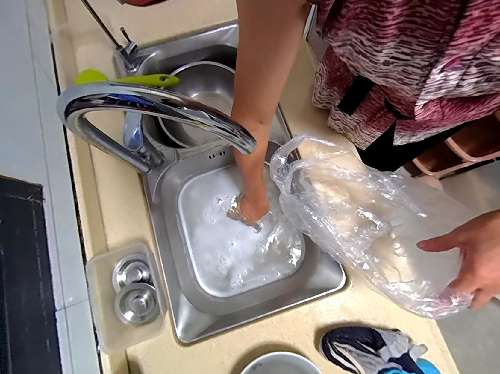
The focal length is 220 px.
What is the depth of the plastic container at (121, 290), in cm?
41.9
